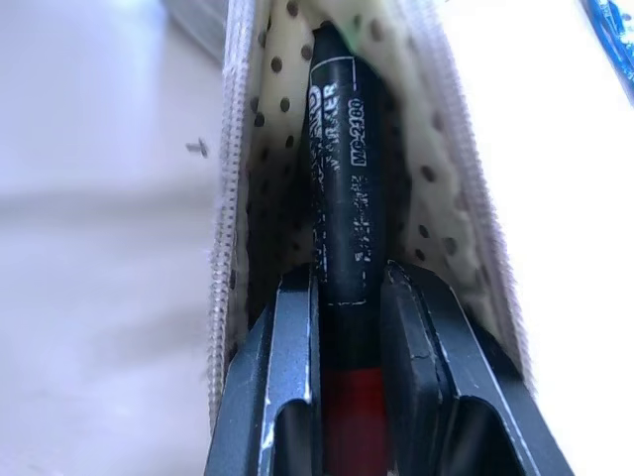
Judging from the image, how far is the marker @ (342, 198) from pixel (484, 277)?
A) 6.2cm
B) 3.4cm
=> B)
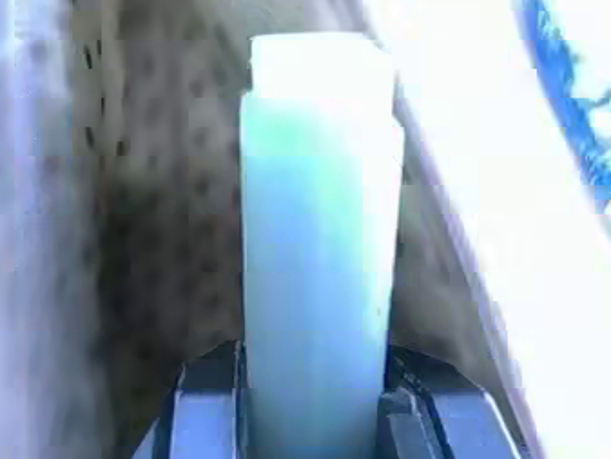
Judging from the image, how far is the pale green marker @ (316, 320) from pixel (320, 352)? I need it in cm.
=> 0.3cm
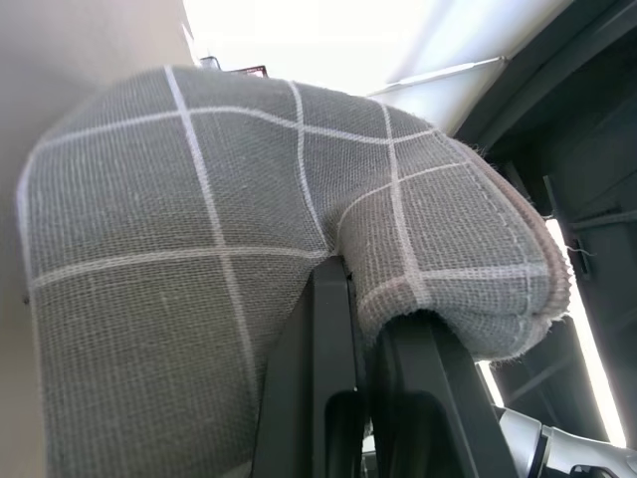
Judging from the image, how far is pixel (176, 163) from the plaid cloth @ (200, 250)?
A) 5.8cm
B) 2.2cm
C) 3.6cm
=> B)
